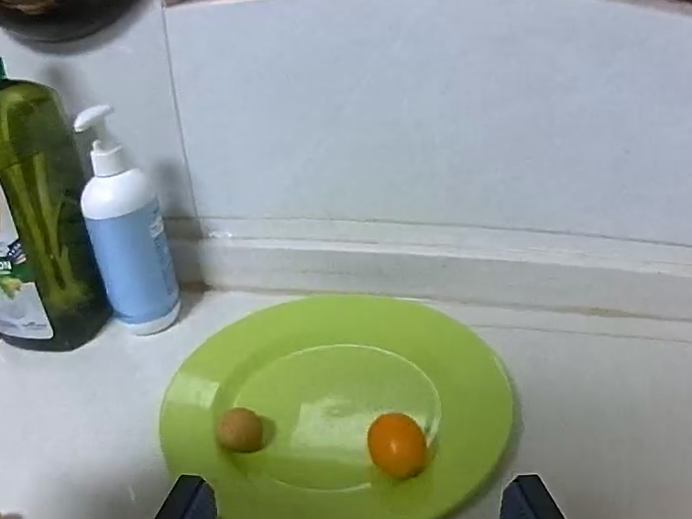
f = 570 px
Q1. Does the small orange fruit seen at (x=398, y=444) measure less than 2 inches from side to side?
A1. Yes.

